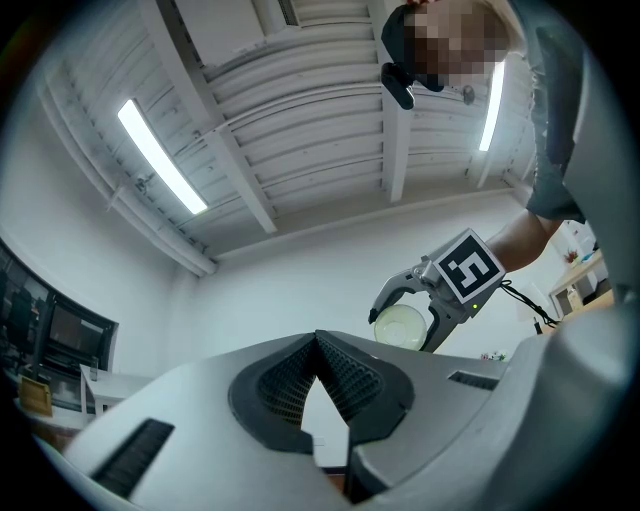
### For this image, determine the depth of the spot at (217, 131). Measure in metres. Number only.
0.725

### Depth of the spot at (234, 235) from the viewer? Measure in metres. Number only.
1.772

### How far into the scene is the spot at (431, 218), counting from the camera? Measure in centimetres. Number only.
136.7

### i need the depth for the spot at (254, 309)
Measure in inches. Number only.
52.3

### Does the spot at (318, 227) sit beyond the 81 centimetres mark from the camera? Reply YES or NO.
YES

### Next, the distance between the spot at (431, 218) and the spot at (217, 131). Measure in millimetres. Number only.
2031

